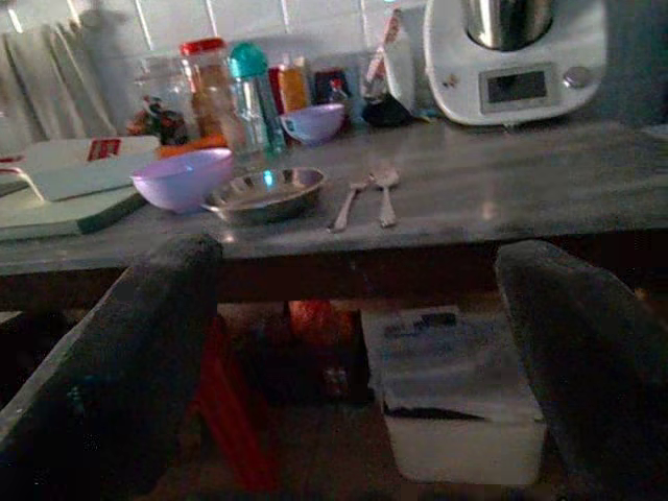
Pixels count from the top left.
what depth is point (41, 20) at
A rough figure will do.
about 1070 millimetres
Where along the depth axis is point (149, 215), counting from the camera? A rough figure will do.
about 608 millimetres
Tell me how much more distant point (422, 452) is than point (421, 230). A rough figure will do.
about 487 millimetres
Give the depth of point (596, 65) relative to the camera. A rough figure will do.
about 669 millimetres
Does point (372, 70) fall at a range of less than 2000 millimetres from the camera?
yes
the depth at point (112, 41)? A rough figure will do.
about 1085 millimetres
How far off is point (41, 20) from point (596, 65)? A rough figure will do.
about 1255 millimetres
